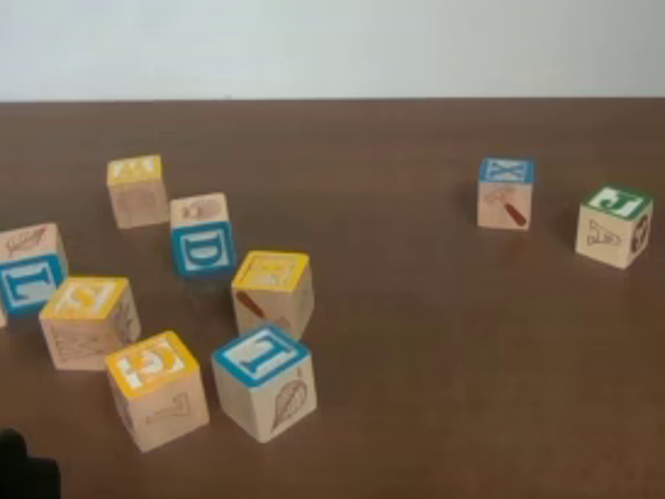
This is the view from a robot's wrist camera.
whats closer to the camera the point at (544, 363) or the point at (515, 127) point at (544, 363)
whats closer to the camera the point at (602, 283) or the point at (571, 27) point at (602, 283)
whats closer to the camera the point at (356, 497) or the point at (320, 144) point at (356, 497)
distance camera the point at (449, 169)
(Unit: cm) 52.4
